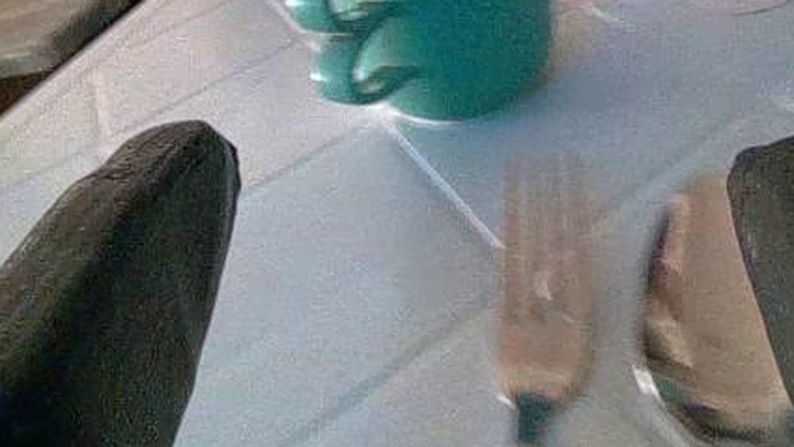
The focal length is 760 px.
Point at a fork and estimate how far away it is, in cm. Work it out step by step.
Position in the image: (546, 350)
Edges: (499, 372), (585, 373)
Apparent size = √((585 - 499)² + (373 - 372)²) = 86 px
Real size ≈ 2.0 cm
Depth = focal length · real size / apparent size = 760 · 2.0 / 86 = 17.7 cm
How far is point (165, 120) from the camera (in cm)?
33.8
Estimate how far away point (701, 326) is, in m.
0.158
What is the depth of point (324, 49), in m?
0.225
